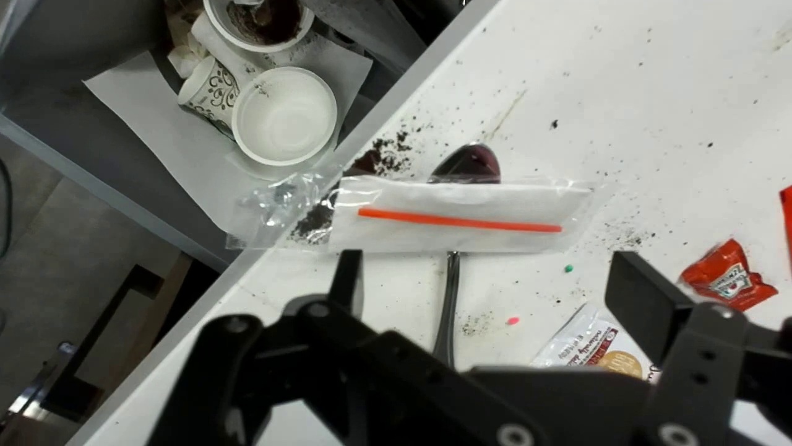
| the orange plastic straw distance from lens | 217 mm |
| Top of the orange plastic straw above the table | 29 mm |
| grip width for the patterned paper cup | 80 mm |
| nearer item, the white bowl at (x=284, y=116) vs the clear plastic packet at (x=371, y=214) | the clear plastic packet |
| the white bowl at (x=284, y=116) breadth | 152 mm |
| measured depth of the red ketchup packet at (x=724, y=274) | 287 mm |
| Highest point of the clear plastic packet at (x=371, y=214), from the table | 32 mm |
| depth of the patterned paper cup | 672 mm |
